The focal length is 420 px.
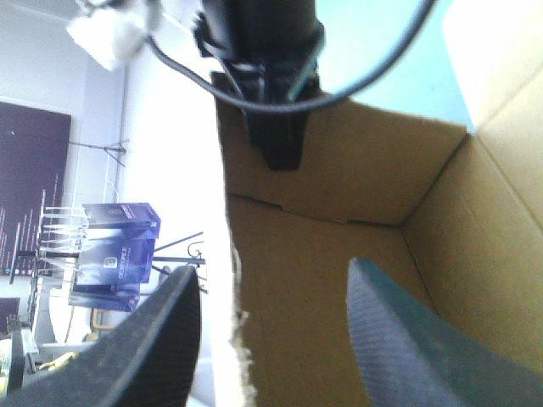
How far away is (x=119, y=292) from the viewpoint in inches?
109.31

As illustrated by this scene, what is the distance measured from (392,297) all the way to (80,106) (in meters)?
4.214

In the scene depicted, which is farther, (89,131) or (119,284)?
(89,131)

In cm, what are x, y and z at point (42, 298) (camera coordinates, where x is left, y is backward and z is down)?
(186.3, -350.8, 95.4)

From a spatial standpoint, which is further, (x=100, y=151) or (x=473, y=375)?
(x=100, y=151)

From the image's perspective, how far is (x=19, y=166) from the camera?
342.5 cm

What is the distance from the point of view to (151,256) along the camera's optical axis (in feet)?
8.876

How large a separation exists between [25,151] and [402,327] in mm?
3964

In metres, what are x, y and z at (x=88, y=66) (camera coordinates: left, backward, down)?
(1.663, -3.923, -1.082)

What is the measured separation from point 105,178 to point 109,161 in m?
0.170

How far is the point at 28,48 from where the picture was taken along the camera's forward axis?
3632mm

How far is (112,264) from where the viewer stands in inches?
103.03

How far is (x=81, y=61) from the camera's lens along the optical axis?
12.727ft

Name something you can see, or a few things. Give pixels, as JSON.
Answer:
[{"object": "box", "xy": [338, 179]}]

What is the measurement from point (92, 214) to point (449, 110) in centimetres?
245.1

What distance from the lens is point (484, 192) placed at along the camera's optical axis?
0.306 metres

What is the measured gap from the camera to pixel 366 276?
10.4 cm

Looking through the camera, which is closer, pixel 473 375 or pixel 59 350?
pixel 473 375
